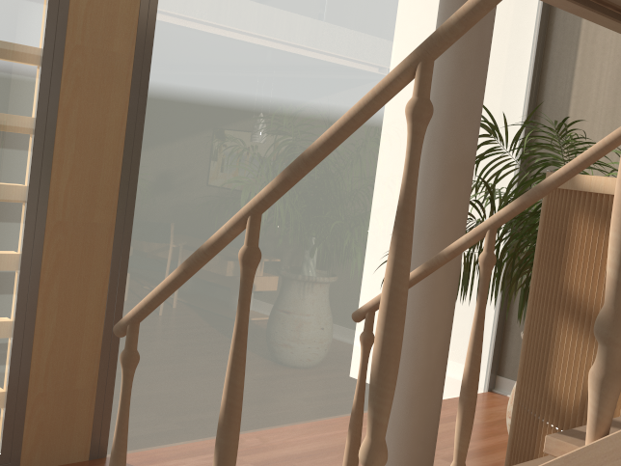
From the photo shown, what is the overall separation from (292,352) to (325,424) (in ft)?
1.73

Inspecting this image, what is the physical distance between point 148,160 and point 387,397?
111 inches

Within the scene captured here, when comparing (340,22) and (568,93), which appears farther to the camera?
(568,93)

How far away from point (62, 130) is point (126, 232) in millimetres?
598

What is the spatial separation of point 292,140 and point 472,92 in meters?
1.98

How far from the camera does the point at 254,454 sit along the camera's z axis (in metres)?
4.56

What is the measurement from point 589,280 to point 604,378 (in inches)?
53.3

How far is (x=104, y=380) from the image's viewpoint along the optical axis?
4.17 m

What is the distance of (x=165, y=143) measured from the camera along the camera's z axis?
422 centimetres

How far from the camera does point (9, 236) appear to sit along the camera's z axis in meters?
3.71

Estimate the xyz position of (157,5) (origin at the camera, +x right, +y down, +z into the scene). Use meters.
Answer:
(-0.73, -1.09, 4.06)

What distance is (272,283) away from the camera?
16.0 ft

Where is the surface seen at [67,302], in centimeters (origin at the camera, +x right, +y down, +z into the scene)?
(-113, 32, 396)

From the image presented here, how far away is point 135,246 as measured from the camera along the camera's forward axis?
4.19 m

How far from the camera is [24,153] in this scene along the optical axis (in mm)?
3705

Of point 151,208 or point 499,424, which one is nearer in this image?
point 151,208

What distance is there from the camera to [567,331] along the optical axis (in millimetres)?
2636

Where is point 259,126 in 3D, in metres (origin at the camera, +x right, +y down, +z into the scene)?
(-0.28, -0.58, 4.64)

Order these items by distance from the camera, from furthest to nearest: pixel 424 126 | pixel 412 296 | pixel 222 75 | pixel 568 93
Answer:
pixel 568 93
pixel 222 75
pixel 412 296
pixel 424 126

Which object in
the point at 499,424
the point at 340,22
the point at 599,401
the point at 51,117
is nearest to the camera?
the point at 599,401

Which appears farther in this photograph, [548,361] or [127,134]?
[127,134]

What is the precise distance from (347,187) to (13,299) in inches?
85.5

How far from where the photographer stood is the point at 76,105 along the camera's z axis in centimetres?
384
